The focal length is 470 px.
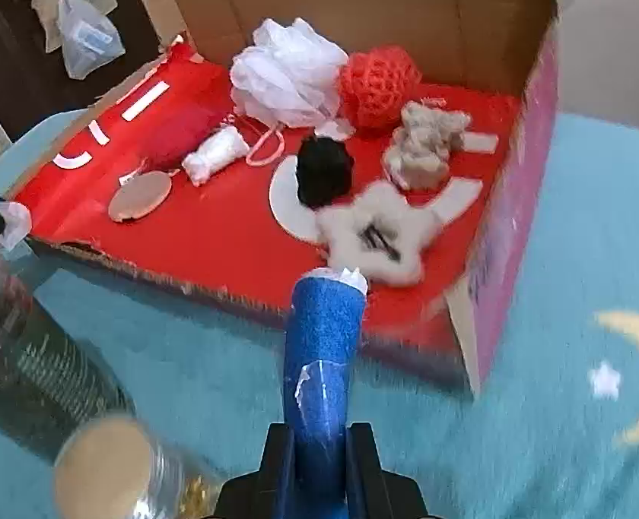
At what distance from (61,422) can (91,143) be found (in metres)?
0.288

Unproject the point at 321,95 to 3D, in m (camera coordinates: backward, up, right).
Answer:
(-0.341, 0.125, 0.002)

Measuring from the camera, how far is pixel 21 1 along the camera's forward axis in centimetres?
111.9

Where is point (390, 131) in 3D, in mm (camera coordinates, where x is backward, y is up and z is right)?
(-330, 94, 51)

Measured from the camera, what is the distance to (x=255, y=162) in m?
0.329

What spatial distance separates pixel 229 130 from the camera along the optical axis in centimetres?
33.3

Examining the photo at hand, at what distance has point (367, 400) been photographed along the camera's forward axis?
189 mm

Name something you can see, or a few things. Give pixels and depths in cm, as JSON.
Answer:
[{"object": "blue foam roll", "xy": [323, 367], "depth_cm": 11.8}, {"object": "dark jar", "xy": [16, 343], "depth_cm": 14.6}]

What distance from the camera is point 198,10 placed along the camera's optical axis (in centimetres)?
41.1

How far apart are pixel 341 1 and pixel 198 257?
237 millimetres

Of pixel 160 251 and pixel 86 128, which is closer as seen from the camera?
pixel 160 251

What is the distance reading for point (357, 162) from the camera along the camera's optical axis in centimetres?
30.9

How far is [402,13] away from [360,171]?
142 mm

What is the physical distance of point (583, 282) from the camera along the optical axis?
202 millimetres

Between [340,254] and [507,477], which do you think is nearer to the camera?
[507,477]

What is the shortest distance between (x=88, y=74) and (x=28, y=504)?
60.80 inches

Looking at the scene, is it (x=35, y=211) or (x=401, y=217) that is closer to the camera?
(x=401, y=217)

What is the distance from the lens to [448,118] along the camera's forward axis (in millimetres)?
271
